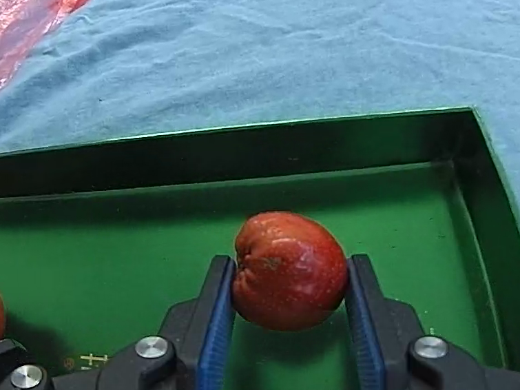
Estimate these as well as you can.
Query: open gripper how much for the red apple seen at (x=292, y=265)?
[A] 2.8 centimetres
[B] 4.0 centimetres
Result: [A] 2.8 centimetres
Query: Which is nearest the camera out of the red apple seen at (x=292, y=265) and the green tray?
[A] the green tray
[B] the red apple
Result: [B] the red apple
